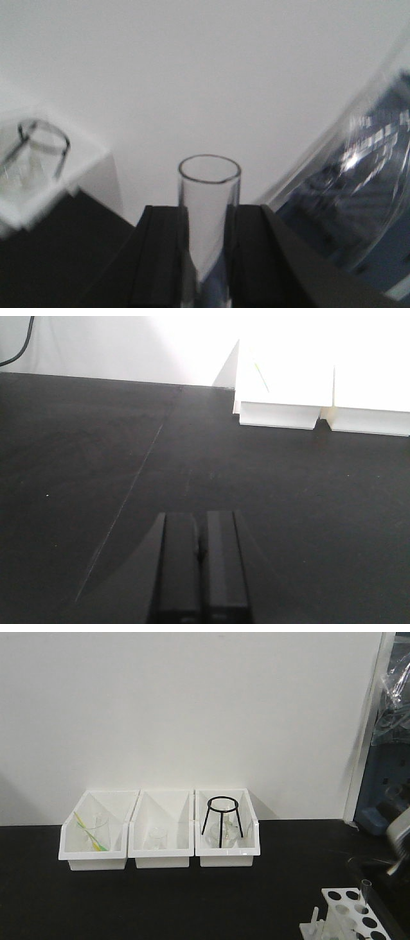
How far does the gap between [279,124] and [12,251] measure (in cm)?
48.2

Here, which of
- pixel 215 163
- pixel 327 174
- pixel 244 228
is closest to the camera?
pixel 244 228

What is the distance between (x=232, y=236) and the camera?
9.8cm

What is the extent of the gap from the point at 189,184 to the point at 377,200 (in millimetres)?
544

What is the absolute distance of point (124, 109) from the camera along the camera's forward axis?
24.35 inches

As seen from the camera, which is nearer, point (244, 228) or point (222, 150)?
point (244, 228)

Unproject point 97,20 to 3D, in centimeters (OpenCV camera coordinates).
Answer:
(-19.4, -22.1, 57.7)

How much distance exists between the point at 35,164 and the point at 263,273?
1.800 ft

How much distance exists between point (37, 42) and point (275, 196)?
52.5cm

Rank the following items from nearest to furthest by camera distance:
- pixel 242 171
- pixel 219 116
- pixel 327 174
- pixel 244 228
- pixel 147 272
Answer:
1. pixel 147 272
2. pixel 244 228
3. pixel 327 174
4. pixel 219 116
5. pixel 242 171

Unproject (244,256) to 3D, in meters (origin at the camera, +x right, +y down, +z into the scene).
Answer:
(0.011, 0.031, 0.087)

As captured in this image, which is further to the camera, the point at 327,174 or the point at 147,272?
the point at 327,174

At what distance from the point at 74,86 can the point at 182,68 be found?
21.0cm

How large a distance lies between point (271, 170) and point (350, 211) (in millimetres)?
156

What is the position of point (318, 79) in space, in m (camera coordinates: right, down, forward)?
(0.208, -0.116, 0.582)

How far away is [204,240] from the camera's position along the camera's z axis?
0.348ft

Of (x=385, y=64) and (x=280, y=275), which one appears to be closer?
(x=280, y=275)

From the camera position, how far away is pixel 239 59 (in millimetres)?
582

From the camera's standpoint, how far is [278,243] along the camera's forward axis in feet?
0.28

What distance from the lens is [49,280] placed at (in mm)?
464

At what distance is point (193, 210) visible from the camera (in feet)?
0.35

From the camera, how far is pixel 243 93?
0.60 metres

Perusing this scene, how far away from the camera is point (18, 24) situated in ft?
1.93
